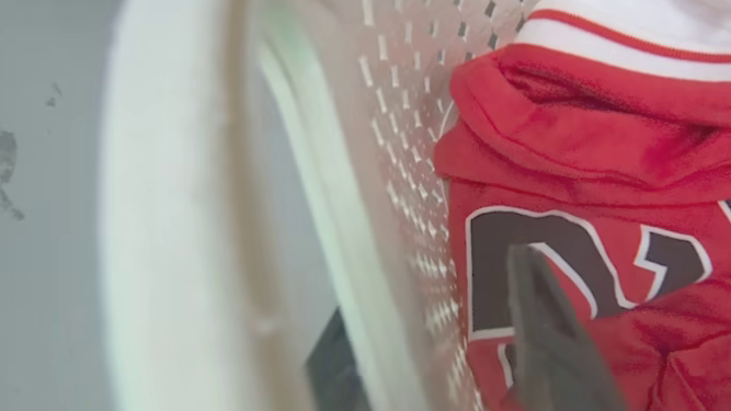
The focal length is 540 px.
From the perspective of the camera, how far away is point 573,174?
186mm

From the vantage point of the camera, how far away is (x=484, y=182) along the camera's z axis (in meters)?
0.197

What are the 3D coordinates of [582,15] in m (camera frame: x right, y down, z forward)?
(0.079, -0.071, 0.191)

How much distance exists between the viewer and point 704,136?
19.0 cm

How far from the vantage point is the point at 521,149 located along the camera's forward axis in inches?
7.48

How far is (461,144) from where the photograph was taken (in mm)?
202

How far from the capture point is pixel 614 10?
0.191 m

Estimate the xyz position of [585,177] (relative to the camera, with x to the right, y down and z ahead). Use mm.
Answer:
(79, -11, 187)

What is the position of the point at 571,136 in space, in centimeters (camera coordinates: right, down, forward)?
(7.5, -2.6, 18.9)

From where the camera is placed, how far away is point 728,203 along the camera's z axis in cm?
18.6

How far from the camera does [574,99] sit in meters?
0.202

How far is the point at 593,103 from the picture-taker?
0.652 feet

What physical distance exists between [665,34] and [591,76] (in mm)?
32
